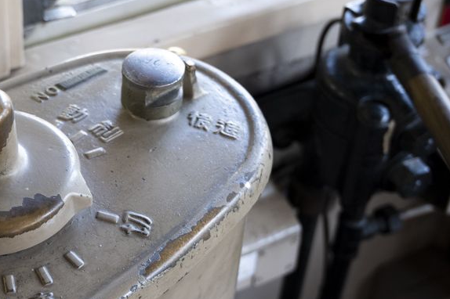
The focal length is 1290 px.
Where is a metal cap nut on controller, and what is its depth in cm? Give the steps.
Position in the image: (153, 83)
Opposite edges: (147, 120), (158, 48)
Apparent size = √((158 - 147)² + (120 - 48)²) = 73 px
Real size ≈ 4.5 cm
Distance = focal length × real size / apparent size = 1290 × 4.5 / 73 = 79.5 cm
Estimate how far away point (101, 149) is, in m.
0.805
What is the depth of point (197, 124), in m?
0.823
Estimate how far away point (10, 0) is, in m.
0.974
